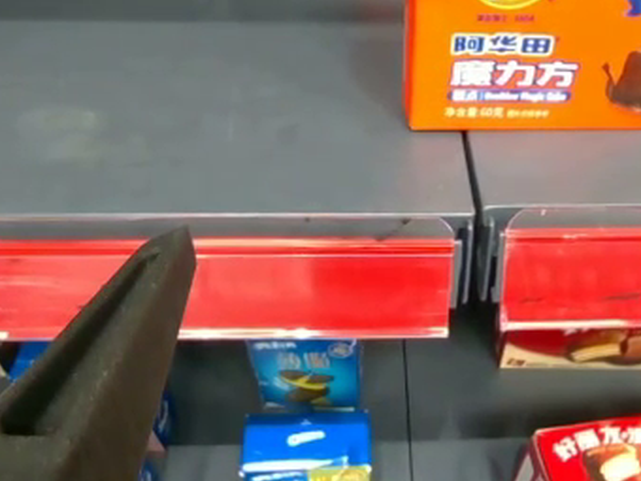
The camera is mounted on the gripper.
The spot at pixel x=364, y=257 has a depth from the camera of 22 centimetres.
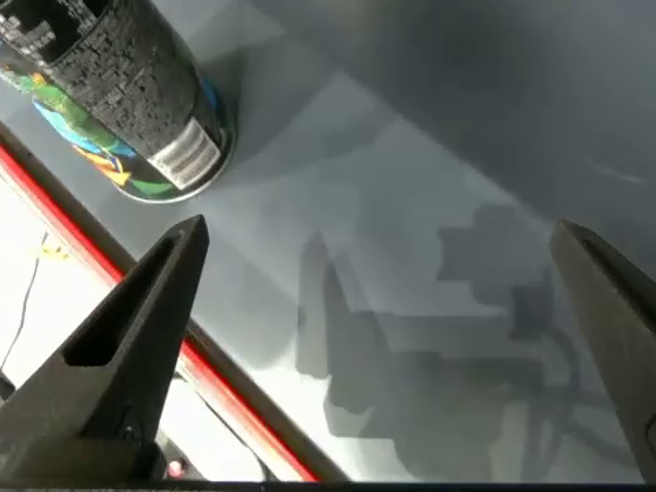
The spot at pixel x=160, y=398 has a depth from the camera of 9 centimetres.
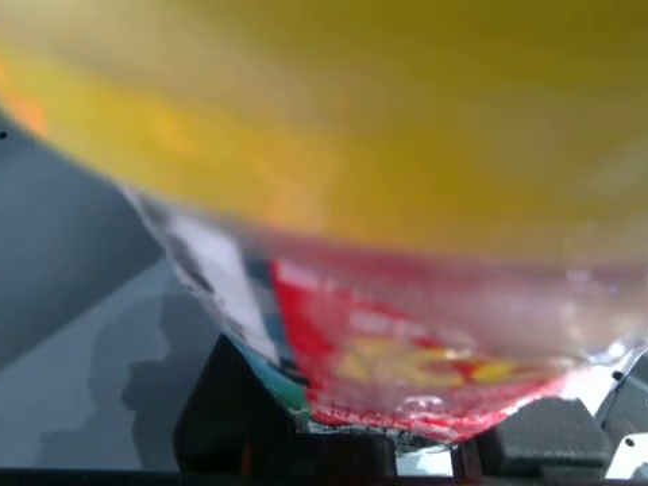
The spot at pixel x=192, y=328 has a depth from the camera of 23 centimetres.
